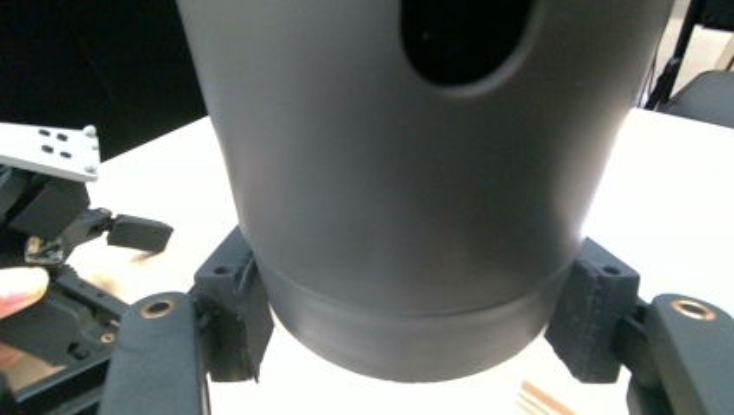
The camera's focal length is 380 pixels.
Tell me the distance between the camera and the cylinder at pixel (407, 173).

0.045 meters

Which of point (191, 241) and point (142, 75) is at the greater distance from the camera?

Point (142, 75)

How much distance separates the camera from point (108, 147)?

1.169 meters

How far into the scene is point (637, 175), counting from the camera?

0.334 meters

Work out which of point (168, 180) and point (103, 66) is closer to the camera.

Point (168, 180)

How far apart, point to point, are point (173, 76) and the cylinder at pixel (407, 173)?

1.390 meters

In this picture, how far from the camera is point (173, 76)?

1.212 meters

